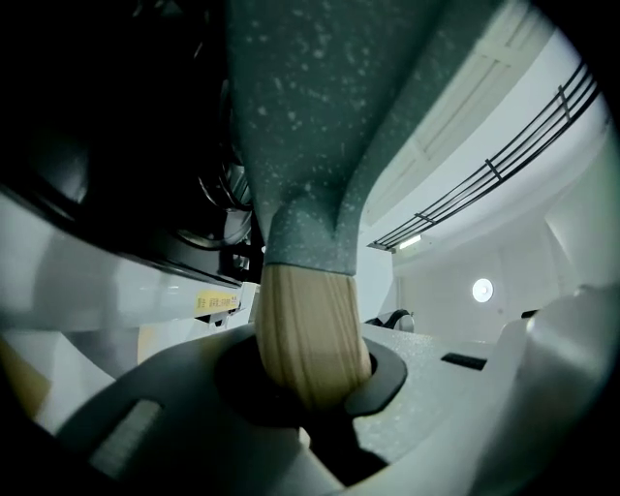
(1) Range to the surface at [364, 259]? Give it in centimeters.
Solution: 349.1 cm
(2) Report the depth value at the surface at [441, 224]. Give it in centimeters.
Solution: 258.1 cm
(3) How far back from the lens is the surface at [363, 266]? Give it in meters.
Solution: 3.428 m
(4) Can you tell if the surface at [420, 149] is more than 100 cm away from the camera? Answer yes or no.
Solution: yes
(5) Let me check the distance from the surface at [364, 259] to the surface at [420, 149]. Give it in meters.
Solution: 2.581 m
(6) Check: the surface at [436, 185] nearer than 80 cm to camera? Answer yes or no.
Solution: no
